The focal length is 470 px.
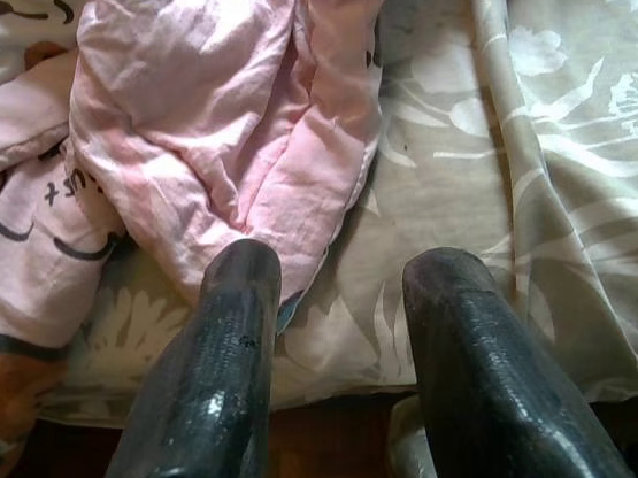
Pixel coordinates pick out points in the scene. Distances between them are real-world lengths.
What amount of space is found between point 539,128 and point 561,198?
46 millimetres

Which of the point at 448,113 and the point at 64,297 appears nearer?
the point at 64,297

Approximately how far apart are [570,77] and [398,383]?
0.220 metres

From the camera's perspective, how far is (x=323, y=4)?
25.6 centimetres

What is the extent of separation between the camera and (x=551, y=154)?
0.269 metres

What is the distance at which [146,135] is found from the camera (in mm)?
240

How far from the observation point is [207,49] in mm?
248

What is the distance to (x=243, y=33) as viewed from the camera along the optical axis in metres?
0.261

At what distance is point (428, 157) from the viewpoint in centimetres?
27.4

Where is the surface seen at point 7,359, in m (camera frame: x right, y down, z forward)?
(-0.168, 0.065, 0.242)

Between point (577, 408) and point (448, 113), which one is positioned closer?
point (577, 408)

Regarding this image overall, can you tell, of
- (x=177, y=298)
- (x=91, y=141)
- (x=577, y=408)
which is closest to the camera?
(x=577, y=408)

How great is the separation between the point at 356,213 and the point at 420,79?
3.83 inches

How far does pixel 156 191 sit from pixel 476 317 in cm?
19.6

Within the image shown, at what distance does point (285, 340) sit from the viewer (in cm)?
27.0

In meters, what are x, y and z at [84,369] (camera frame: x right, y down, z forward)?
(-0.144, 0.080, 0.277)

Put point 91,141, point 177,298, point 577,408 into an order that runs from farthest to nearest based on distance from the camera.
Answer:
point 177,298
point 91,141
point 577,408

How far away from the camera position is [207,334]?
0.210 ft

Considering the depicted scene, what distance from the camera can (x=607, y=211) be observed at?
10.10 inches

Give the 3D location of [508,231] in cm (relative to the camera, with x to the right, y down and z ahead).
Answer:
(10.4, -0.4, 25.6)

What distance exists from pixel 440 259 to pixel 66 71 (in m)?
0.263

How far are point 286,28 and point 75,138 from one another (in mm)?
135
